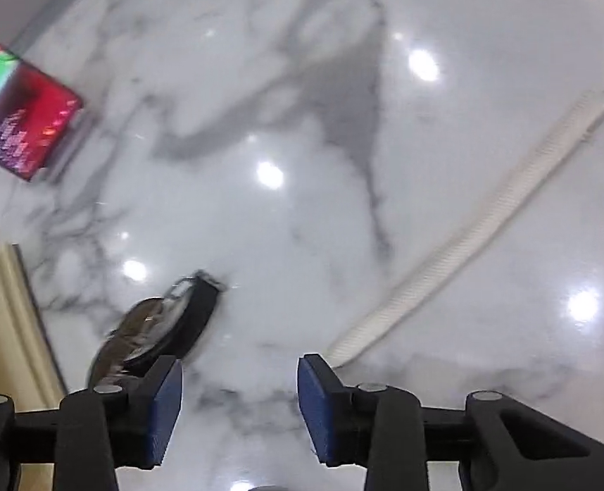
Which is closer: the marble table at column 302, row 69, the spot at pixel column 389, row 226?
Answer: The spot at pixel column 389, row 226
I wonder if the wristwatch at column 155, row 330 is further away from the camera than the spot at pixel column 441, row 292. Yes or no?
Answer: Yes
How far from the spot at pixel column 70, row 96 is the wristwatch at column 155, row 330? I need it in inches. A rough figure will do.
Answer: 7 inches
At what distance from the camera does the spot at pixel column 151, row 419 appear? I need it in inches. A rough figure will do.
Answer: 4 inches
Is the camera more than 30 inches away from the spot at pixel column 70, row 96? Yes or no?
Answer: No
